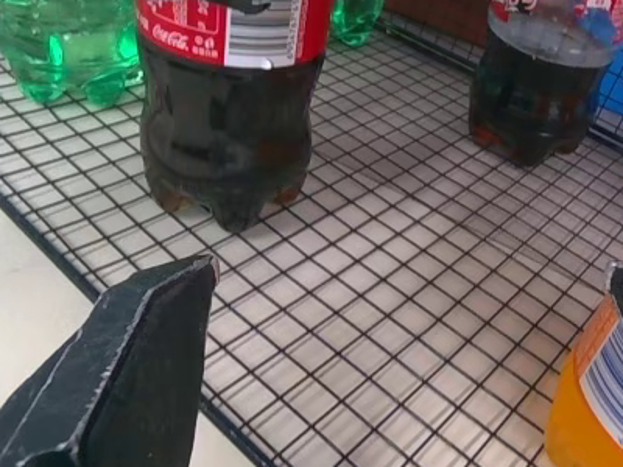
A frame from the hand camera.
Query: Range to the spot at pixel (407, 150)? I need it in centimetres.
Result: 31.0 cm
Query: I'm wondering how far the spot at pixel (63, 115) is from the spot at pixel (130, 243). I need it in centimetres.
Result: 9.3 cm
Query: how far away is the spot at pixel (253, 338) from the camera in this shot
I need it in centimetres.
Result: 21.1 cm
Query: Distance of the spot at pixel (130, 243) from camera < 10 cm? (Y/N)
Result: N
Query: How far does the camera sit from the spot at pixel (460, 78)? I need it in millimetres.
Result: 379 mm
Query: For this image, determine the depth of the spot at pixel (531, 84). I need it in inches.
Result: 10.9 in
